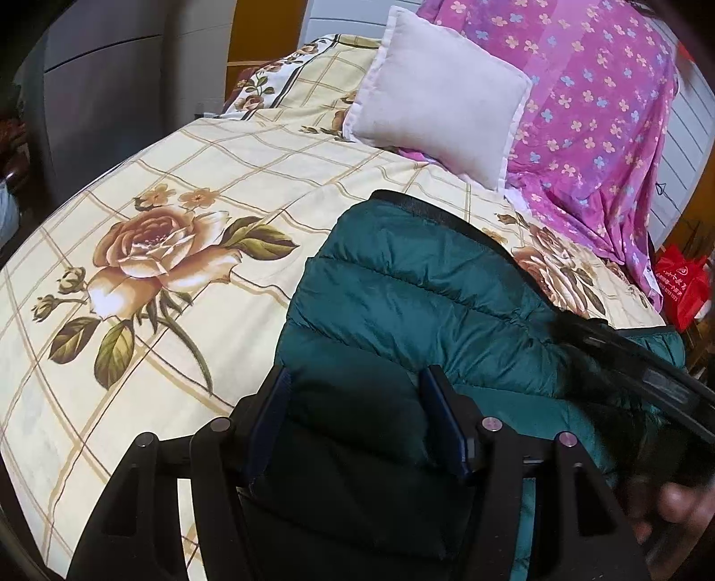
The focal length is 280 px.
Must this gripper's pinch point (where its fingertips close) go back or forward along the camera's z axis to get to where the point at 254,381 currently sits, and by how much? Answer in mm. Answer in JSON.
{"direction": "forward", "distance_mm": 39}

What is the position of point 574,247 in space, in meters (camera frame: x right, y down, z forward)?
(0.482, -0.115, 0.464)

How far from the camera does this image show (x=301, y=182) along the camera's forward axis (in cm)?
34.5

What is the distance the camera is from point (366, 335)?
0.124 metres

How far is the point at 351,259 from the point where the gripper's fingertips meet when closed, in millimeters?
57

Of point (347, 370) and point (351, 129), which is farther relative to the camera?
point (351, 129)

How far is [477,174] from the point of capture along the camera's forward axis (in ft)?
1.851

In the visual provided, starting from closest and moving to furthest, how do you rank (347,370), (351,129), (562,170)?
(347,370) → (351,129) → (562,170)

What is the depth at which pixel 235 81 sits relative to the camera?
2.617 ft

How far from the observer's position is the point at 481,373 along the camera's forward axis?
0.118 meters

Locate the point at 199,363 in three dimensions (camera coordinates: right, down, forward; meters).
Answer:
(-0.111, 0.045, 0.166)

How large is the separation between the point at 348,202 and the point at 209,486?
325 mm

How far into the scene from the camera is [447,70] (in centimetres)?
42.4

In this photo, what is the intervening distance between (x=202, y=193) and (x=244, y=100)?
0.483 meters

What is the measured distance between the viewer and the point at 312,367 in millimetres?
118

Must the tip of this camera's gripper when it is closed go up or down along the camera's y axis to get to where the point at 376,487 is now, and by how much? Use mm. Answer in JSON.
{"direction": "down", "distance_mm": 36}

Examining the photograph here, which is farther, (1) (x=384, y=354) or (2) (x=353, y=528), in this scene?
(1) (x=384, y=354)

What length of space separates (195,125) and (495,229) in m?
0.575

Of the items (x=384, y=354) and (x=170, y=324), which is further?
(x=170, y=324)

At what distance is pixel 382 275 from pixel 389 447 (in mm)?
81

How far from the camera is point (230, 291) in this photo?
21.0 cm

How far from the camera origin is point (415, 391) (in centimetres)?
11.0

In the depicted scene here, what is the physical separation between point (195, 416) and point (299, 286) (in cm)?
10.9

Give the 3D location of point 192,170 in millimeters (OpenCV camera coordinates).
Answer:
(-239, -186, 313)

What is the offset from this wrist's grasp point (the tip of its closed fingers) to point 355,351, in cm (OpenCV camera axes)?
(-0.1, -1.2, -0.8)

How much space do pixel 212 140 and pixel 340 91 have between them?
1.315 ft

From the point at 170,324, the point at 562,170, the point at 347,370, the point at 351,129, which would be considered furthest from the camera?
the point at 562,170
